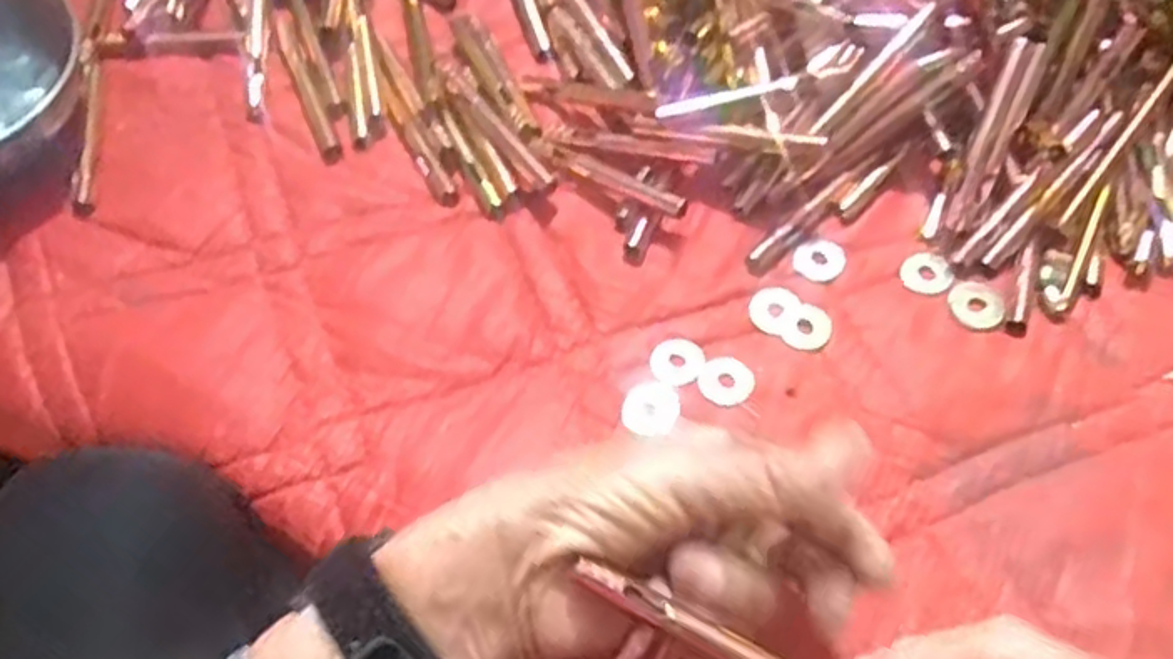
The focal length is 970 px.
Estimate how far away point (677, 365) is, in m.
0.411
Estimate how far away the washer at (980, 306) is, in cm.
42.0
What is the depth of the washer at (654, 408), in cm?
40.2
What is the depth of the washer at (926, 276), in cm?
43.5
